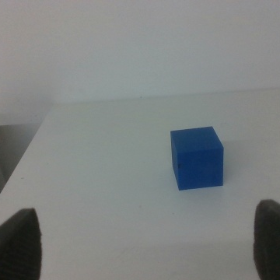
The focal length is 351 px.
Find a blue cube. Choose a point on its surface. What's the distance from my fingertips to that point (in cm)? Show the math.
Where the fingertips would meet: pixel (154, 226), depth ~ 11.9 cm
Blue cube: pixel (198, 158), depth ~ 37.8 cm
Forward = object depth - fingertip depth = 37.8 - 11.9 = 25.9 cm
Right of the fingertips ~ 5.5 cm
Down from the fingertips ~ -1.0 cm
Total distance = sqrt(forward**2 + right**2 + down**2) = sqrt(25.9**2 + 5.5**2 + (-1.0)**2) = 26.5 cm
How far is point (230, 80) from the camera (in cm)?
61.9
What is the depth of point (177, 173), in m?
0.393
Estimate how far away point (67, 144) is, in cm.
52.8
